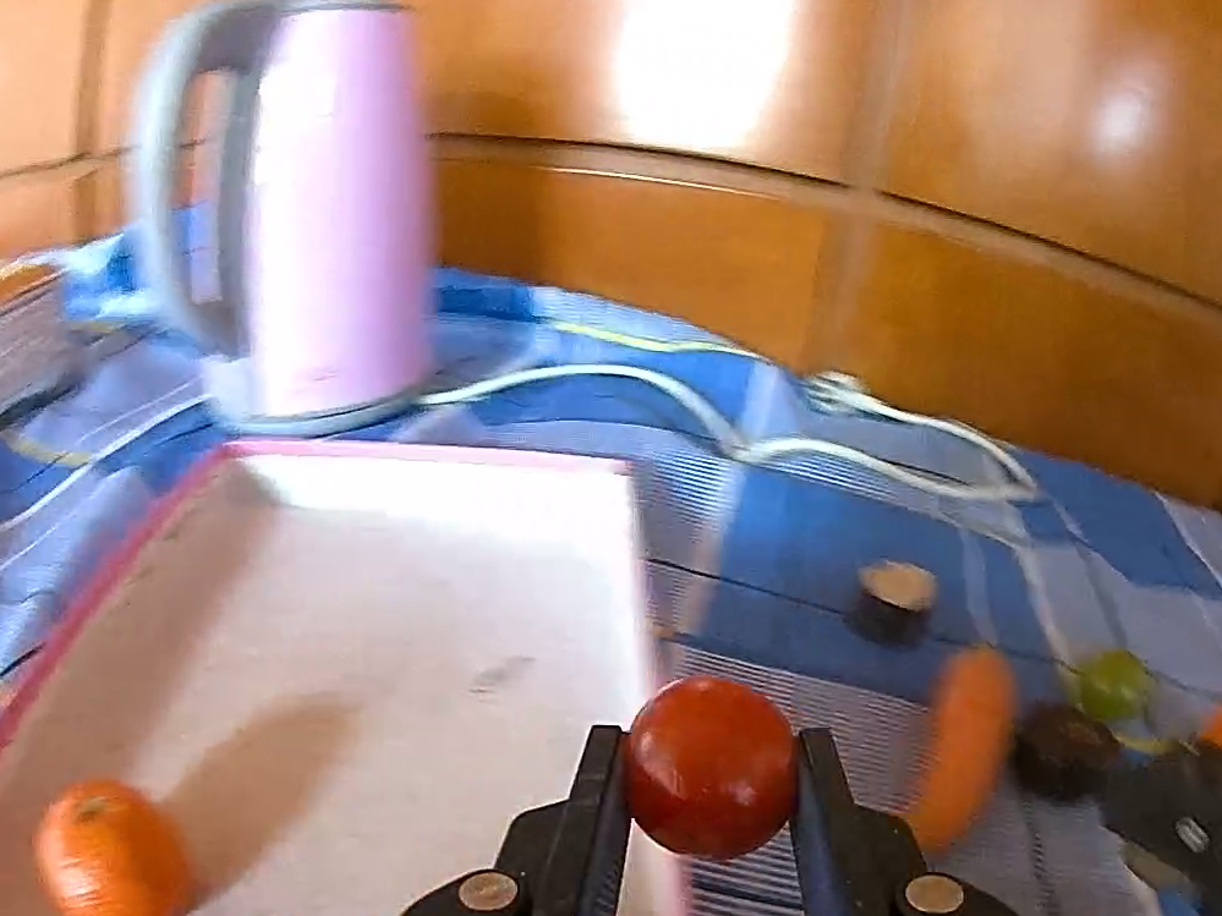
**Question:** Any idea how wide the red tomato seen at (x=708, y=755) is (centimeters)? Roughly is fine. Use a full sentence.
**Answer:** The red tomato seen at (x=708, y=755) is approximately 3 cm in width.

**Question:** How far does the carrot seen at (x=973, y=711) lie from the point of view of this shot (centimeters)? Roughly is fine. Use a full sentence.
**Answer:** The estimated depth of the carrot seen at (x=973, y=711) from the camera is 24 cm.

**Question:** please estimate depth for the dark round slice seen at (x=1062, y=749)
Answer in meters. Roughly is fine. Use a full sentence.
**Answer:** The dark round slice seen at (x=1062, y=749) has a depth from the camera of 0.24 m.

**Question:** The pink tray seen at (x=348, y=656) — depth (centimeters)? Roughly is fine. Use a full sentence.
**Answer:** The distance between the lens and the pink tray seen at (x=348, y=656) is 23 cm.

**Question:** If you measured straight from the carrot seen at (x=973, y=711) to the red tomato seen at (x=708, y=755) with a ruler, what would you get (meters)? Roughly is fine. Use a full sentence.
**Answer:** The straight-line distance between the carrot seen at (x=973, y=711) and the red tomato seen at (x=708, y=755) is 0.16 m.

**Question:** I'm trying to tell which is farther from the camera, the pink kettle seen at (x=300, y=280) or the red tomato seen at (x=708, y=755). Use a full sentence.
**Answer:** Comparing the pink kettle seen at (x=300, y=280) with the red tomato seen at (x=708, y=755), the object at greater depth is the pink kettle.

